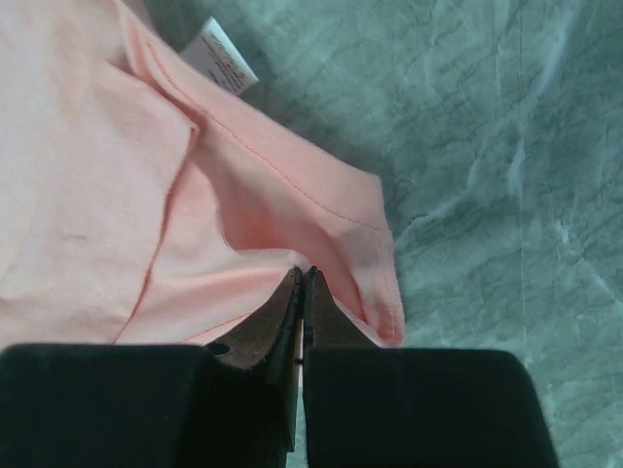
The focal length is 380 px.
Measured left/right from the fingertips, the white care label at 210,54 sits 3.6 cm to the left.
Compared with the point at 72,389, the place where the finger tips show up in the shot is higher.
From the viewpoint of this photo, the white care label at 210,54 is 14.2 cm away.
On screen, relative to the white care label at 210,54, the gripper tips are lower.
